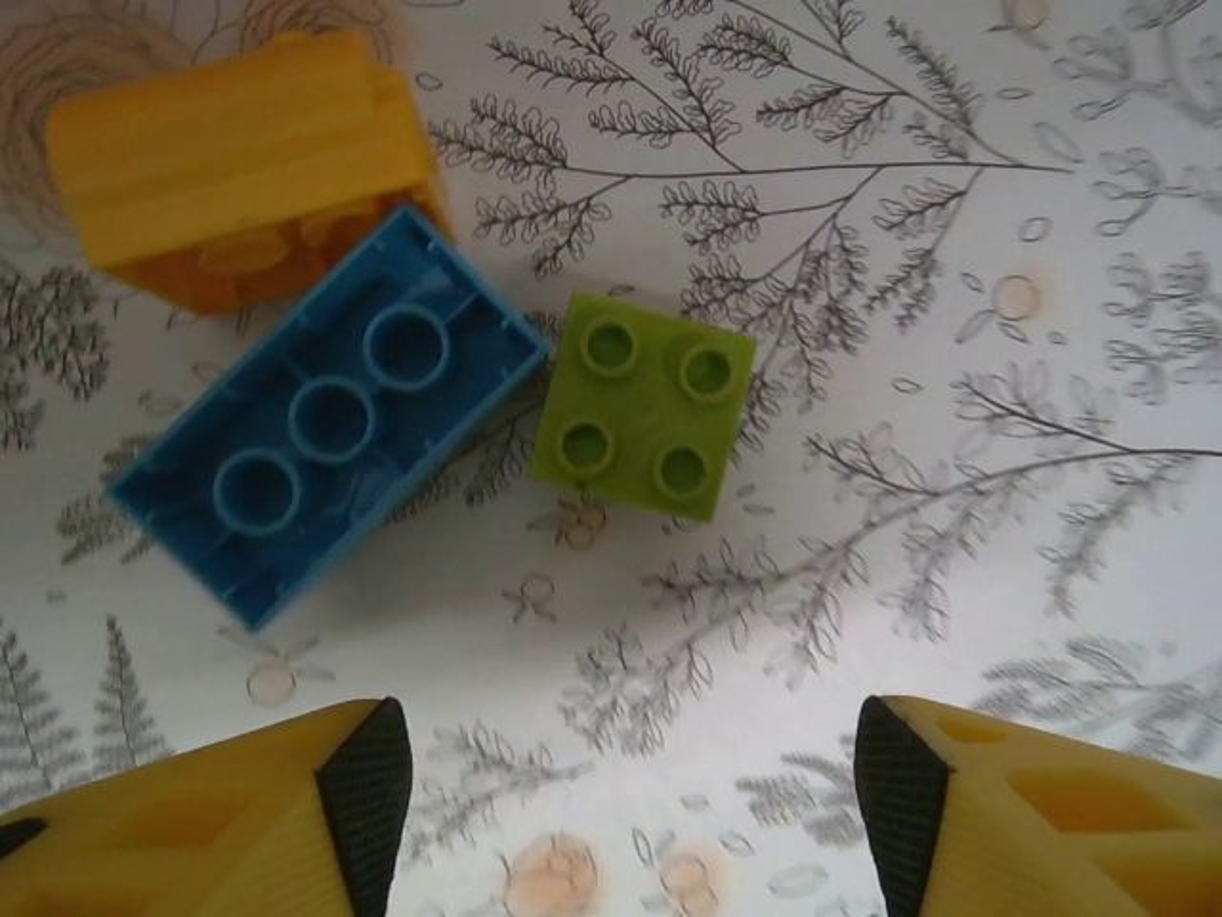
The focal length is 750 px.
Question: Laying a cloth over one half of the frame, right or left, which half leaves the blue lego at x=392, y=362 uncovered?
a: right b: left
Answer: a

Question: Looking from the camera, on which side of the blue lego at x=392, y=362 would you fail to find the lime green lego at x=638, y=428, right or left?
a: left b: right
Answer: a

